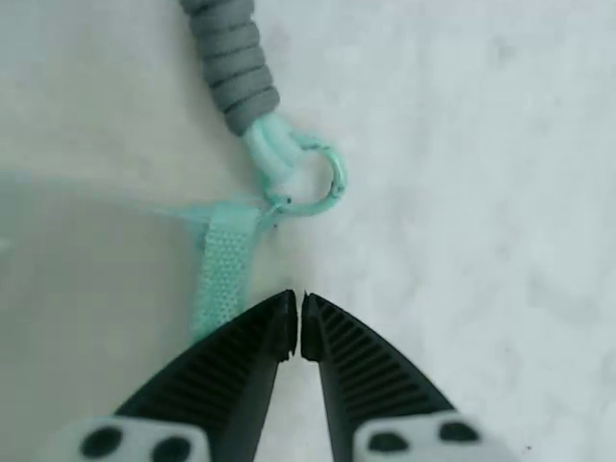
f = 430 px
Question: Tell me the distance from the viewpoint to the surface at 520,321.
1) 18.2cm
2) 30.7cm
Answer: 1) 18.2cm

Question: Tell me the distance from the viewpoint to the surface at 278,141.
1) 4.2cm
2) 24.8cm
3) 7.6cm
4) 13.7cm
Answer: 4) 13.7cm

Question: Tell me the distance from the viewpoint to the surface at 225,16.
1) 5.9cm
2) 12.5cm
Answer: 2) 12.5cm

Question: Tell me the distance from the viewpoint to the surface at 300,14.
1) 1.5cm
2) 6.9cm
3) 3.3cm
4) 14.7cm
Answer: 4) 14.7cm

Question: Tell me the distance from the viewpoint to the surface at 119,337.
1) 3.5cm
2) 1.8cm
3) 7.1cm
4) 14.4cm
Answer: 4) 14.4cm

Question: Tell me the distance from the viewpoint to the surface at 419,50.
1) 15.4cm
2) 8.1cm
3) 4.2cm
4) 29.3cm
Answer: 1) 15.4cm

